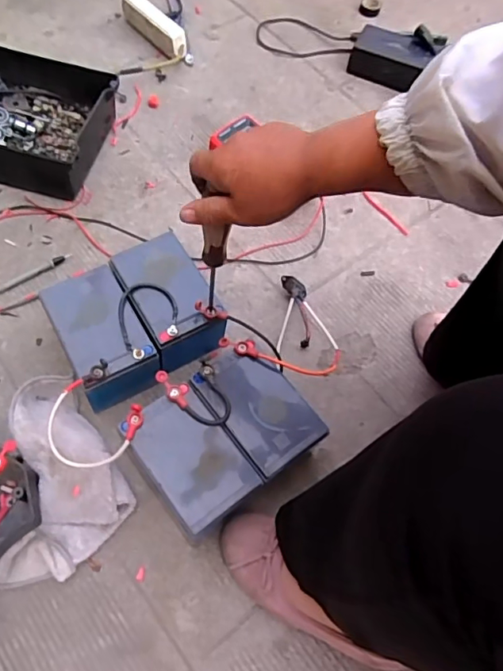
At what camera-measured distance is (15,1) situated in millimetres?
1006

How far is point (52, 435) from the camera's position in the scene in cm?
55.3

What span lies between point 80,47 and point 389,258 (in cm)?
73.8

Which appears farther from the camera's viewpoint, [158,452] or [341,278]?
[341,278]

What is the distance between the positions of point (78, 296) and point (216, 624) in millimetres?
429

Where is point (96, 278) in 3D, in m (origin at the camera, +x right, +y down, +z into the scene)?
(-0.209, -0.072, 0.642)

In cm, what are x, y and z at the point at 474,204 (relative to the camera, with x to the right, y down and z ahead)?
(13.9, -8.3, 34.1)

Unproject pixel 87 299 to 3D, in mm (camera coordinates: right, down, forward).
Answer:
(-218, -45, 630)

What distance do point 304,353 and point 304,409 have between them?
0.502ft

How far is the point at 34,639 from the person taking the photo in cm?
52.6

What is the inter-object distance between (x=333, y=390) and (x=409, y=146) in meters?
0.42

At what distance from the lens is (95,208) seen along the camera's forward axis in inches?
31.67

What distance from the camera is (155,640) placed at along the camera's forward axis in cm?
54.2

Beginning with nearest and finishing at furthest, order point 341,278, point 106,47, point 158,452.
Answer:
point 158,452 < point 341,278 < point 106,47

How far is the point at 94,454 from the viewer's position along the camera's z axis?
55.8 centimetres

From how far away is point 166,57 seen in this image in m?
0.98

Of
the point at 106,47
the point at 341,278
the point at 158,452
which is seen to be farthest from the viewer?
the point at 106,47

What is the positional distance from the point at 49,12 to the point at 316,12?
0.55 meters

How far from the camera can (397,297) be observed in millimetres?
800

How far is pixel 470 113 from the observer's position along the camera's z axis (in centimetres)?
31.5

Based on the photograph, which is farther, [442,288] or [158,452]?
[442,288]

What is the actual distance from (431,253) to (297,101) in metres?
0.40
